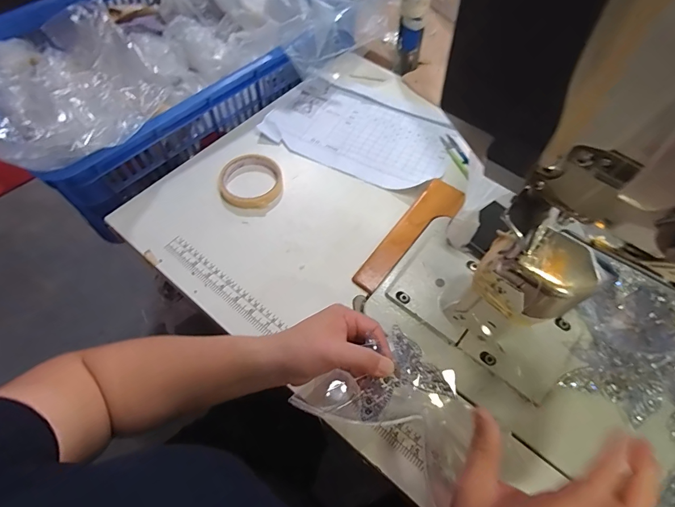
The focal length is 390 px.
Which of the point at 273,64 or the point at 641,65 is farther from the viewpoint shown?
the point at 273,64

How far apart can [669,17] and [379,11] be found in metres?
0.645

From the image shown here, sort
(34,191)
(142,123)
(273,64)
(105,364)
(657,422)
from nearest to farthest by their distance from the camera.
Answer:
(105,364), (657,422), (142,123), (273,64), (34,191)

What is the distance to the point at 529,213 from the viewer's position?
0.267 meters

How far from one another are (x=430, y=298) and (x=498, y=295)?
0.129 meters

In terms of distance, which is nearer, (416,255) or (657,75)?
(657,75)

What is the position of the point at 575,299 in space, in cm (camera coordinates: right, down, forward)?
(18.0, 3.5, 29.3)

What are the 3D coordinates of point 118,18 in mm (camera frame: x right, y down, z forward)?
(-403, -434, 716)

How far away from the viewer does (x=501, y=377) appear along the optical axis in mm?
420

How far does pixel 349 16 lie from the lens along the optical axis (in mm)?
675

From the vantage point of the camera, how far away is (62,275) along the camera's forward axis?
135.6 cm

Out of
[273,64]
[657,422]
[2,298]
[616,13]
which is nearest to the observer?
[616,13]

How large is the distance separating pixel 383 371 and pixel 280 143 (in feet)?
1.339

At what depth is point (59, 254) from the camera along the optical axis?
1.354 metres

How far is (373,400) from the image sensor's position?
1.143 ft

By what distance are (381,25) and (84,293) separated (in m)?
1.312

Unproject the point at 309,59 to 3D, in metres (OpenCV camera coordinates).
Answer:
(-0.047, -0.324, 0.649)

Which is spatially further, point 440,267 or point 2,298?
point 2,298

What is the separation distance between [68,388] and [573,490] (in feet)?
1.255

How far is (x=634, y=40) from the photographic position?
12.4cm

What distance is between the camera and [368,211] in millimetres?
533

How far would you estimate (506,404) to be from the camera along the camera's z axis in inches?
16.24

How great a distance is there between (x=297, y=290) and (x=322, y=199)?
0.145 meters
